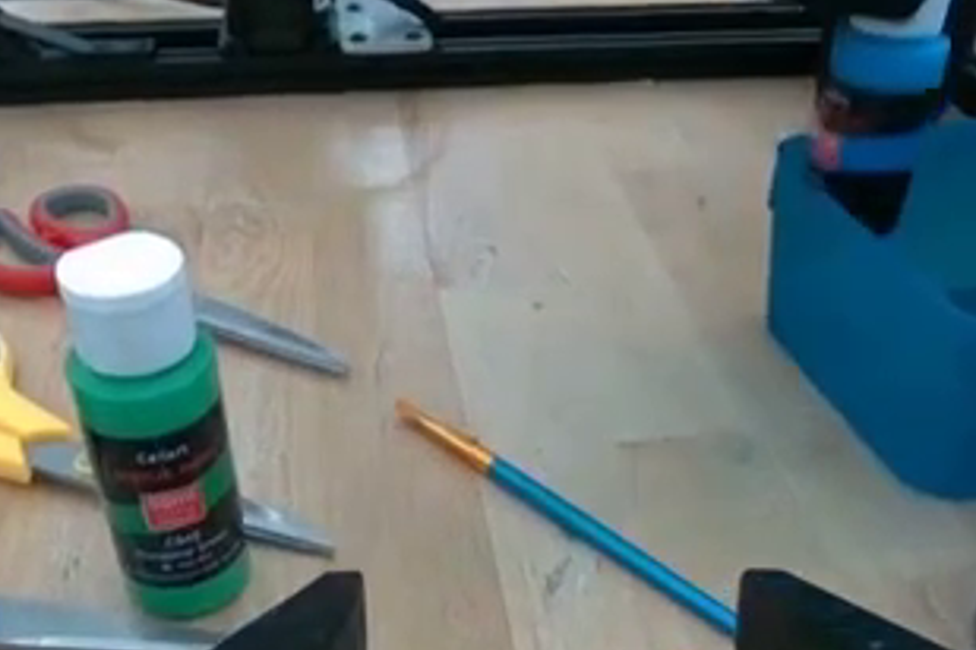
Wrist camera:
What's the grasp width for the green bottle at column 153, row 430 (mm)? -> It's about 32 mm across.
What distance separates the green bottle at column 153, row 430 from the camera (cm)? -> It's about 22.9 cm away.
